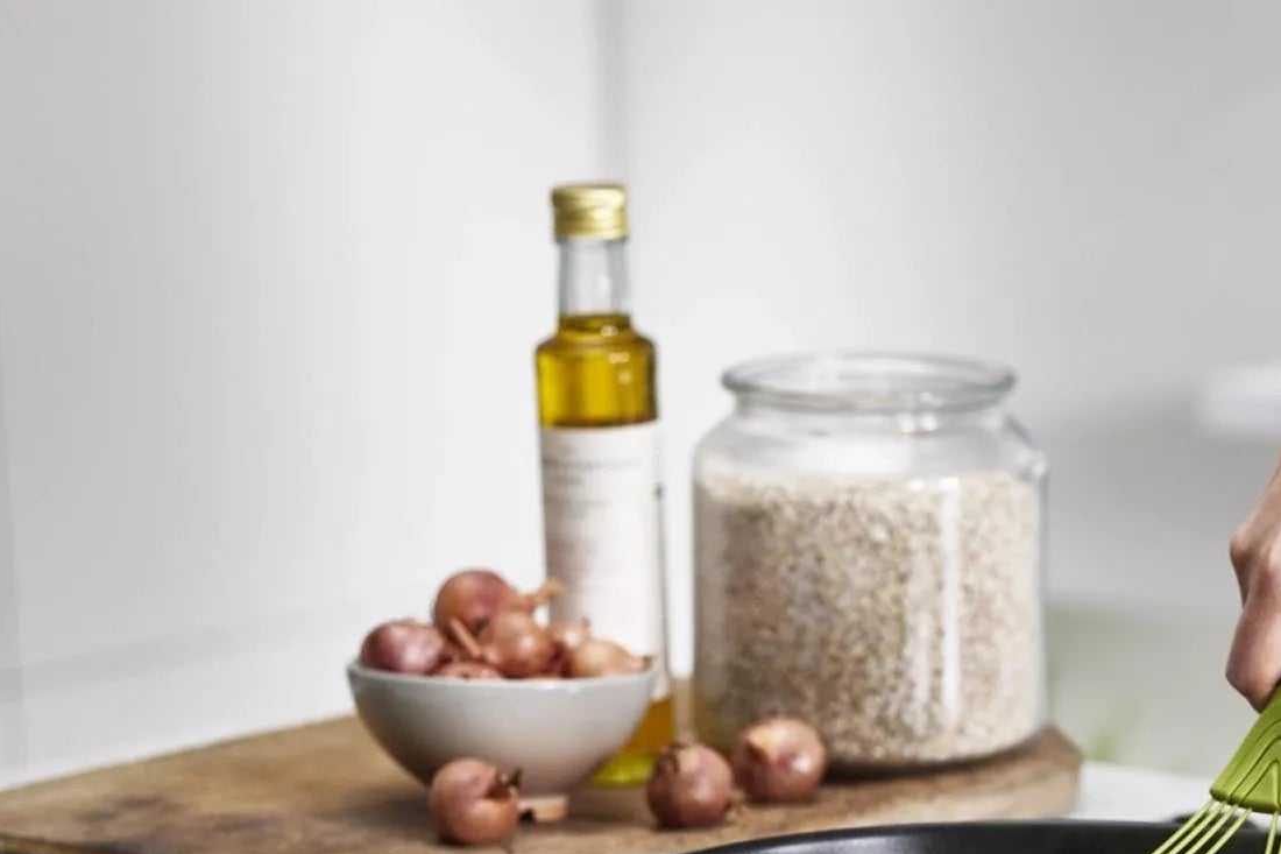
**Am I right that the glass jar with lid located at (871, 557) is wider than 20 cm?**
no

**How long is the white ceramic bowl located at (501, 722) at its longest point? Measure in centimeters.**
10.6 cm

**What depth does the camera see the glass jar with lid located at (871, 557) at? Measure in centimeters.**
178.6 cm

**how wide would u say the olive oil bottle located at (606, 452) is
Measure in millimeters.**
47 mm

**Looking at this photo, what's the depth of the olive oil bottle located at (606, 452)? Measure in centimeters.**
178.6 cm

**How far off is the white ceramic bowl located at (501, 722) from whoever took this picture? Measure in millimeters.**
1711 mm

